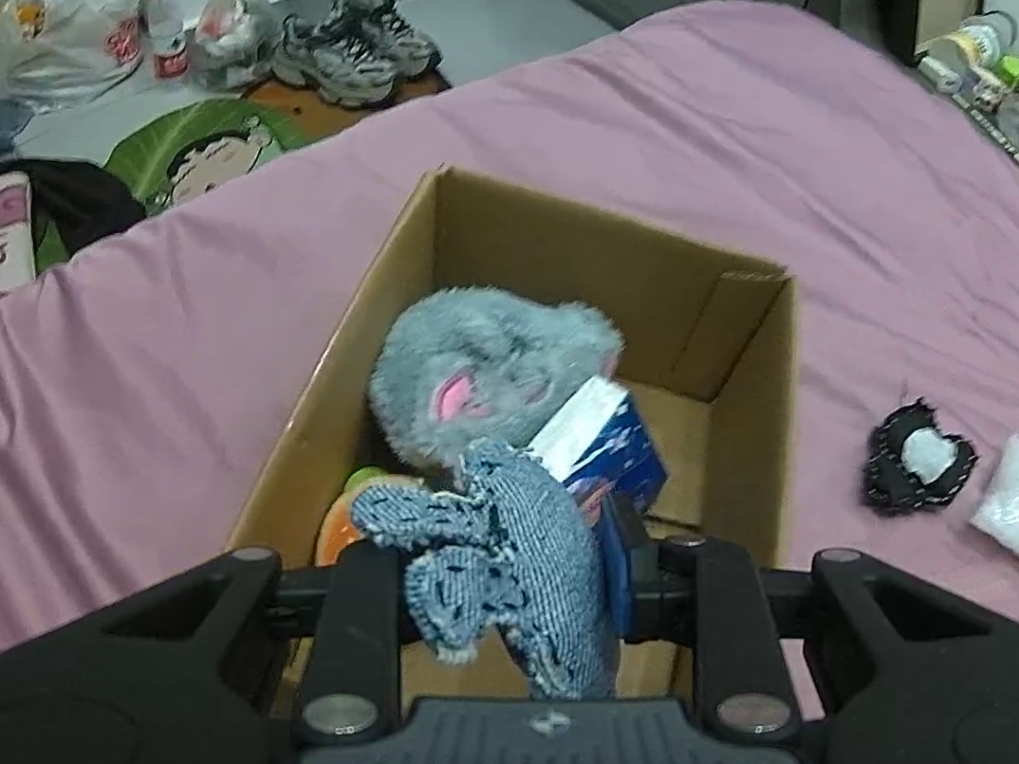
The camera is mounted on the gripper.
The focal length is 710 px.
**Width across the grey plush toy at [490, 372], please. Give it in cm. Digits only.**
8.4

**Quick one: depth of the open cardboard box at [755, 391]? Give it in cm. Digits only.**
27.1

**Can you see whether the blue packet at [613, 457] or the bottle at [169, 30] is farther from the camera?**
bottle

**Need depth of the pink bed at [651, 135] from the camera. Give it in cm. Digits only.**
46.1

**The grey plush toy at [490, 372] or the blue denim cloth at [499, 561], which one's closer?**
blue denim cloth

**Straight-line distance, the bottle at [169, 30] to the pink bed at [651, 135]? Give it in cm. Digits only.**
100.2

